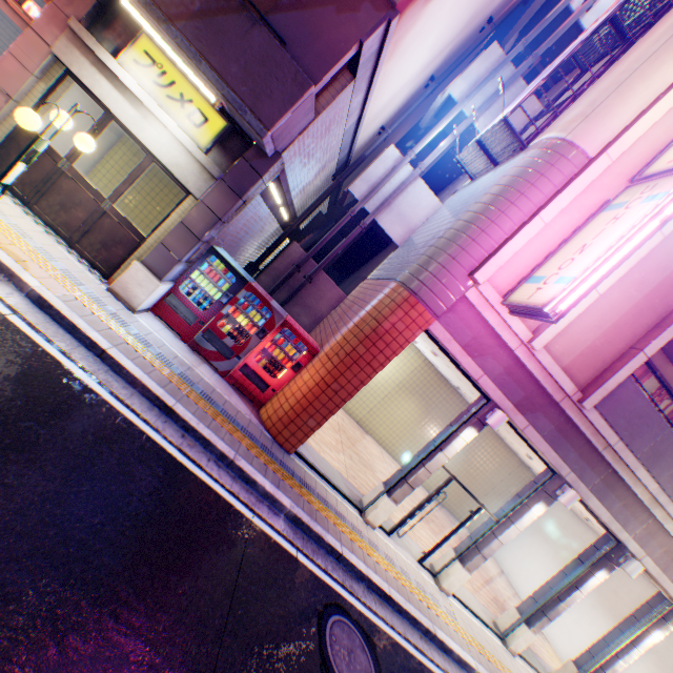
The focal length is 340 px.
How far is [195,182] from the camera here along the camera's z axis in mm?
6594

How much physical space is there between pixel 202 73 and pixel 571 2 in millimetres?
13083

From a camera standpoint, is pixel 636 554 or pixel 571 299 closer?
pixel 571 299

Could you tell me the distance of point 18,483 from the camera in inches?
127

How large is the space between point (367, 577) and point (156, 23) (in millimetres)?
10357

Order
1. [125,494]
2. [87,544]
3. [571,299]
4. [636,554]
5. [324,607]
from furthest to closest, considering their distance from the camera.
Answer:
[636,554] → [571,299] → [324,607] → [125,494] → [87,544]

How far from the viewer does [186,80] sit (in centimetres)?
630

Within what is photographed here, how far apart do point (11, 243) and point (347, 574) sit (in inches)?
323

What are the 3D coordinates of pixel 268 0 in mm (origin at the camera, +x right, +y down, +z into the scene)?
(-1315, -6513, 6523)

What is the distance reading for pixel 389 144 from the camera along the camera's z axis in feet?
60.7

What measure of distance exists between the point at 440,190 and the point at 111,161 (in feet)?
42.9

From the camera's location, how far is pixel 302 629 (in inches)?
180

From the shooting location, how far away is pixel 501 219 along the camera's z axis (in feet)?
23.5

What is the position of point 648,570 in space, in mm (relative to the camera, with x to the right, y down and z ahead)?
(8390, 6296, 9055)

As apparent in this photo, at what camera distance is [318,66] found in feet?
18.7

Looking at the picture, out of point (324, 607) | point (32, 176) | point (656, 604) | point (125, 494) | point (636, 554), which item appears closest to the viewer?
point (125, 494)

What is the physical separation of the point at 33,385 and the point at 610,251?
8.71m

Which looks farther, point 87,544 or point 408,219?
point 408,219

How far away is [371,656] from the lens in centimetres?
522

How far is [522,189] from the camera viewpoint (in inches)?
282

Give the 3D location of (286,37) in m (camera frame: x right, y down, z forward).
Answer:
(-0.83, -4.98, 5.60)

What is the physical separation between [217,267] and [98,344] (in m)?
3.06

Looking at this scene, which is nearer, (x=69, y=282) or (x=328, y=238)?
(x=69, y=282)
